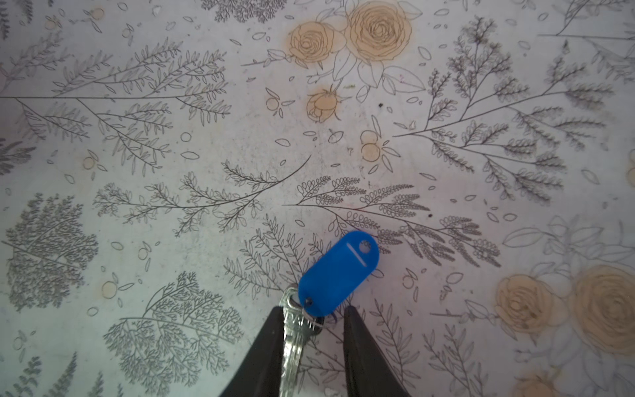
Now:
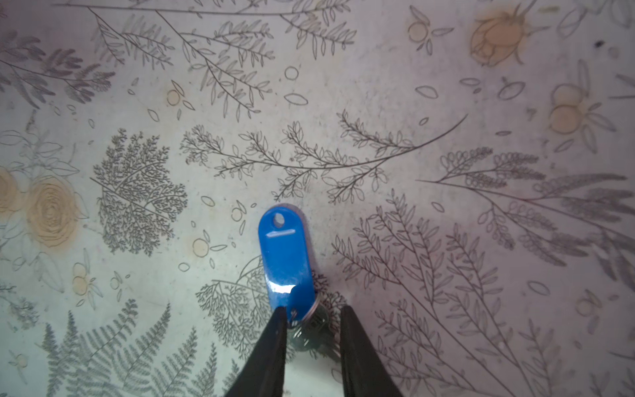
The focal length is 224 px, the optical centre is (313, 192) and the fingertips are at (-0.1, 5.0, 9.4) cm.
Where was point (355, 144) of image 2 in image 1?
[236, 184]
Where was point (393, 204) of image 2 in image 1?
[268, 226]
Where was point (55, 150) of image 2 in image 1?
out of view
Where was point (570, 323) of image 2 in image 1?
[401, 296]
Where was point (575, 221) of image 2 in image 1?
[390, 219]
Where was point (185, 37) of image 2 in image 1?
[100, 116]
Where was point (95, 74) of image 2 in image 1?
[16, 150]
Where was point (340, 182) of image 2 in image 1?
[227, 214]
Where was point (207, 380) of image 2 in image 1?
out of view
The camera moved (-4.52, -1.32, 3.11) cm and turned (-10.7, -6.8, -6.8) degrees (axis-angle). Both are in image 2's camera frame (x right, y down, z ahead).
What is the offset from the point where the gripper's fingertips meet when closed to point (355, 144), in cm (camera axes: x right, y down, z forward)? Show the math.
Match in image 1: (236, 184)
Lens distortion: small
Without the rotation = (236, 184) rotated by (10.7, 6.8, 6.8) degrees = (267, 135)
Disparity in x = 267 - 355 = -88 px
Pixels from centre = 267 - 313 = -46 px
Depth = (focal length * move right - pixels from centre * move ahead) / disparity = (224 * (-4.52) - (-46) * 3.11) / (-88) = (-1012.48 - (-143.06)) / (-88) = -869.42 / (-88) = 9.9 cm
Right of the camera = (x - centre x) * depth / focal length = (355 - 313) * 9.9 / 224 = 1.9 cm
Down from the camera = (y - centre y) * depth / focal length = (144 - 192) * 9.9 / 224 = -2.1 cm
Offset = (right, down, depth) - fingertips = (1.9, -2.1, 9.9) - (-0.1, 5.0, 9.4) = (2.0, -7.1, 0.5) cm
Between the fingers? no
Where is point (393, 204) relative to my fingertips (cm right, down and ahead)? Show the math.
Match in image 1: (268, 226)
Lens distortion: small
Without the rotation = (268, 226) rotated by (10.7, 6.8, 6.8) degrees = (294, 180)
Disparity in x = 294 - 393 = -99 px
Pixels from centre = 294 - 313 = -19 px
Depth = (focal length * move right - pixels from centre * move ahead) / disparity = (224 * (-4.52) - (-19) * 3.11) / (-99) = (-1012.48 - (-59.09)) / (-99) = -953.39 / (-99) = 9.6 cm
Right of the camera = (x - centre x) * depth / focal length = (393 - 313) * 9.6 / 224 = 3.4 cm
Down from the camera = (y - centre y) * depth / focal length = (204 - 192) * 9.6 / 224 = 0.5 cm
Offset = (right, down, depth) - fingertips = (3.4, 0.5, 9.6) - (-0.1, 5.0, 9.4) = (3.5, -4.5, 0.2) cm
Between the fingers? no
